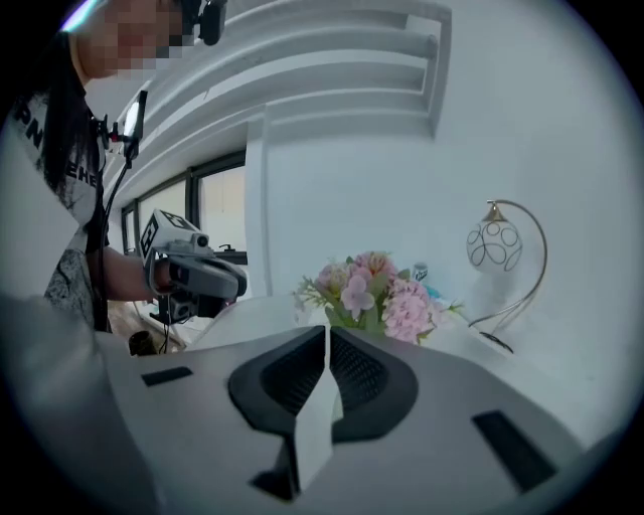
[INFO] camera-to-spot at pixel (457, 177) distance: 477 millimeters
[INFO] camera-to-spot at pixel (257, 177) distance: 725 millimeters
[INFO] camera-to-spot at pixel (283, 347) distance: 73 millimeters
